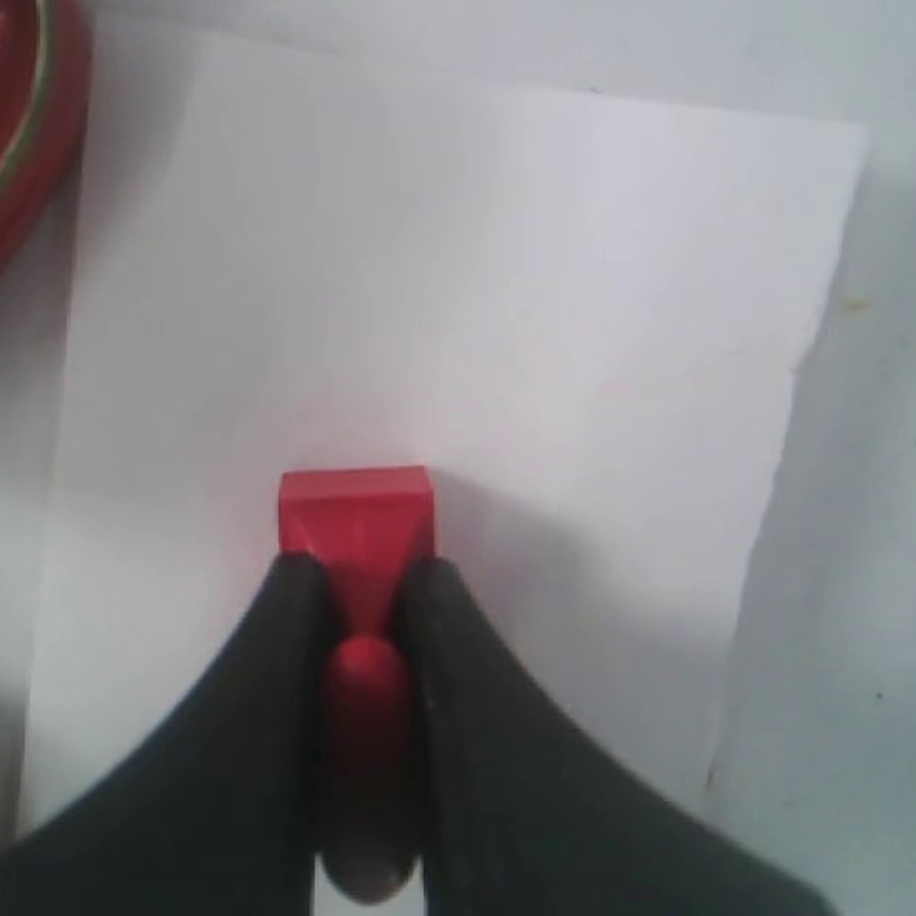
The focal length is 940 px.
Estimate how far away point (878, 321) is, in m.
0.128
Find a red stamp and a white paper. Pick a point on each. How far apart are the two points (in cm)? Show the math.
Red stamp: at (353, 512), depth ≈ 11.9 cm
White paper: at (510, 308), depth ≈ 12.6 cm
Offset across the image ≈ 3.4 cm
Depth offset = 12.6 - 11.9 = 0.7 cm
Total distance = sqrt(offset across the image^2 + depth offset^2) = sqrt(3.4^2 + 0.7^2) = 3.5 cm
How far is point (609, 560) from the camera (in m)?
0.133
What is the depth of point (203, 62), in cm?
12.0
